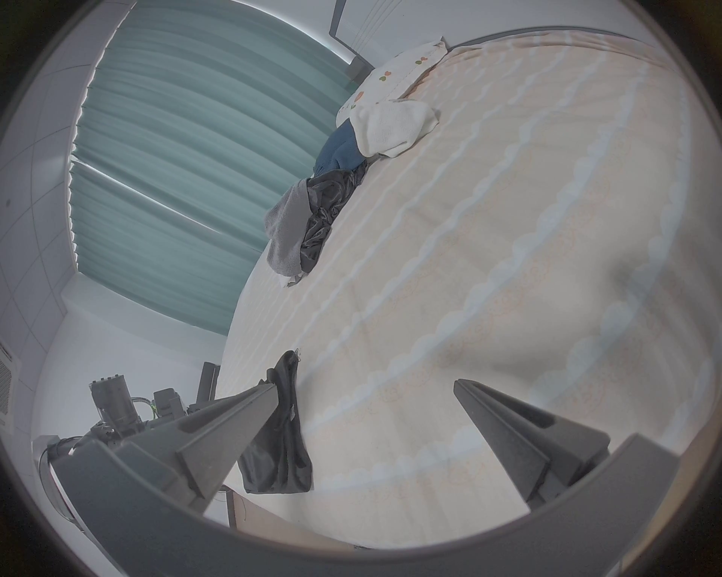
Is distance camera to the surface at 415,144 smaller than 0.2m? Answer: No
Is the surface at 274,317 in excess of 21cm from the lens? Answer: Yes
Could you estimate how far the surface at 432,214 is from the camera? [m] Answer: Roughly 0.198m from the viewpoint.
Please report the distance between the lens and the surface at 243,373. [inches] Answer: Roughly 22.9in from the viewpoint.
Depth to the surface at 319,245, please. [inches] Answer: 16.1in.
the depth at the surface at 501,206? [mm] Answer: The depth is 137mm.
